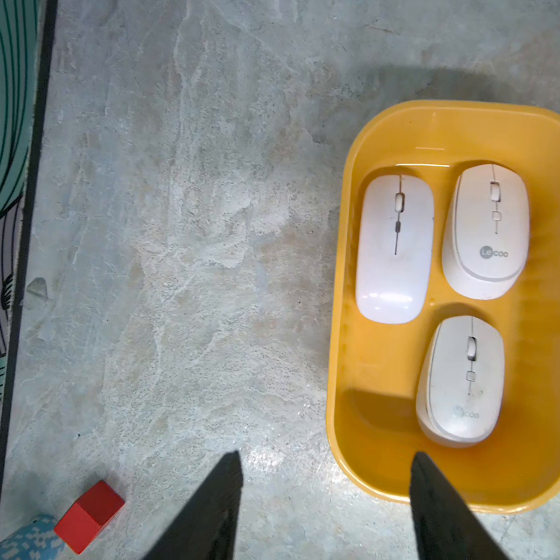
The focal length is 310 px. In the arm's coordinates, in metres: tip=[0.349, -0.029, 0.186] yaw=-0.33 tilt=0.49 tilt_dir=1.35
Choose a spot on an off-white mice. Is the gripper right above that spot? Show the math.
Off-white mice: pixel (396, 211)
Where the gripper would land: (334, 373)
Error right in the image ~ 0.048 m
Error up in the image ~ 0.109 m
Image right, in the arm's axes = (cos(yaw), sin(yaw)) = (cos(-0.33), sin(-0.33)) = (0.946, -0.324)
Image up, in the arm's axes = (-sin(yaw), cos(yaw)) = (0.324, 0.946)
Move = error right * image right + error up * image up = 0.048 * (0.946, -0.324) + 0.109 * (0.324, 0.946) = (0.081, 0.088) m
New position = tip + move = (0.349, -0.029) + (0.081, 0.088) = (0.430, 0.059) m
Length of the move = sqrt(0.081**2 + 0.088**2) = 0.120 m
Lined up (within 0.02 m)? 0.120 >= 0.02, so no
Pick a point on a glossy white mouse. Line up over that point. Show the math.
Glossy white mouse: pixel (486, 226)
Where the gripper would land: (334, 373)
Error right in the image ~ 0.114 m
Error up in the image ~ 0.095 m
Image right, in the arm's axes = (cos(yaw), sin(yaw)) = (cos(-0.33), sin(-0.33)) = (0.946, -0.324)
Image up, in the arm's axes = (-sin(yaw), cos(yaw)) = (0.324, 0.946)
Move = error right * image right + error up * image up = 0.114 * (0.946, -0.324) + 0.095 * (0.324, 0.946) = (0.139, 0.053) m
New position = tip + move = (0.349, -0.029) + (0.139, 0.053) = (0.488, 0.024) m
Length of the move = sqrt(0.139**2 + 0.053**2) = 0.149 m
Lined up already (within 0.02 m)? 0.149 >= 0.02, so no
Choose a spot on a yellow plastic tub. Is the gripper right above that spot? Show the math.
Yellow plastic tub: pixel (424, 138)
Where the gripper would land: (334, 373)
Error right in the image ~ 0.067 m
Error up in the image ~ 0.155 m
Image right, in the arm's axes = (cos(yaw), sin(yaw)) = (cos(-0.33), sin(-0.33)) = (0.946, -0.324)
Image up, in the arm's axes = (-sin(yaw), cos(yaw)) = (0.324, 0.946)
Move = error right * image right + error up * image up = 0.067 * (0.946, -0.324) + 0.155 * (0.324, 0.946) = (0.114, 0.125) m
New position = tip + move = (0.349, -0.029) + (0.114, 0.125) = (0.463, 0.096) m
Length of the move = sqrt(0.114**2 + 0.125**2) = 0.169 m
Lined up (within 0.02 m)? 0.169 >= 0.02, so no
